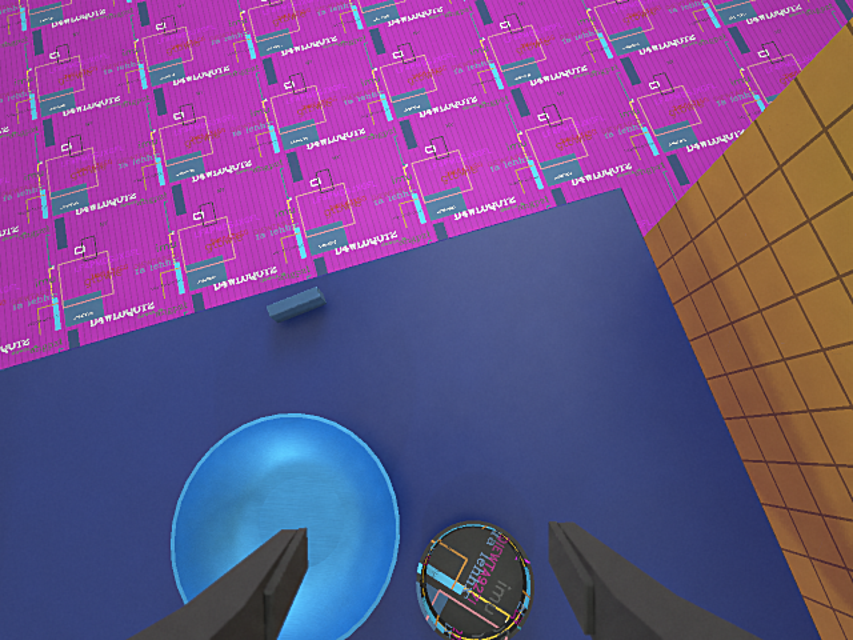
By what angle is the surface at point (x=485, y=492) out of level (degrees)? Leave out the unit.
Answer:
0
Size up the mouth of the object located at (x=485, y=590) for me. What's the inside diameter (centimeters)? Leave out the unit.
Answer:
9
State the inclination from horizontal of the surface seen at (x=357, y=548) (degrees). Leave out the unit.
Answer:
33
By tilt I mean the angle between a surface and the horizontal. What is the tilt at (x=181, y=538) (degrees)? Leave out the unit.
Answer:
66
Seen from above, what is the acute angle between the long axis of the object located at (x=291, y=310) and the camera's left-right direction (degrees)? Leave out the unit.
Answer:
22
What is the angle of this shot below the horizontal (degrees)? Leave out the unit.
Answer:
76
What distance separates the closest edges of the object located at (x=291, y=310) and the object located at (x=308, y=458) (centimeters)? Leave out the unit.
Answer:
10
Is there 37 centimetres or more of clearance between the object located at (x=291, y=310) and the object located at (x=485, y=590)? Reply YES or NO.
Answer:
NO
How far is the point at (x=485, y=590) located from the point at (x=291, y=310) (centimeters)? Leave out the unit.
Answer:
30
